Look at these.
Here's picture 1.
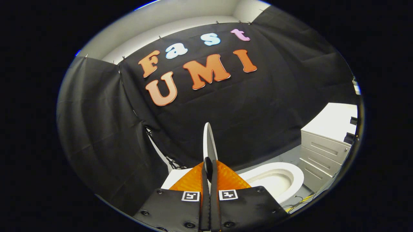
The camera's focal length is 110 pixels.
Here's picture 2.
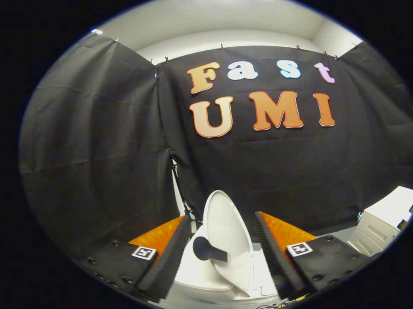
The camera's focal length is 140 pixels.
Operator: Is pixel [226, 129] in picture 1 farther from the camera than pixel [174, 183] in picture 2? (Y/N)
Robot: N
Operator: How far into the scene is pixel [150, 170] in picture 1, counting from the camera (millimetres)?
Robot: 973 millimeters
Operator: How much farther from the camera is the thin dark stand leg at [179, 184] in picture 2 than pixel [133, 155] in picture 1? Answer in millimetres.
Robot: 492 millimeters
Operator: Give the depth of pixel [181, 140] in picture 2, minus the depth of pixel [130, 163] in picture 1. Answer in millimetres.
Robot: 443 millimeters
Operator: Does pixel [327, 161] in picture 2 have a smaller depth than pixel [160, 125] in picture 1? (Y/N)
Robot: Y
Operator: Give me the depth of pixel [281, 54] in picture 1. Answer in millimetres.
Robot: 828 millimeters
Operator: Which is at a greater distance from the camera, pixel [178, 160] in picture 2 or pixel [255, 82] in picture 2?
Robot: pixel [178, 160] in picture 2
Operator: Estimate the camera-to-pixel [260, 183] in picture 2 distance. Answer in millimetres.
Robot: 1022 millimeters
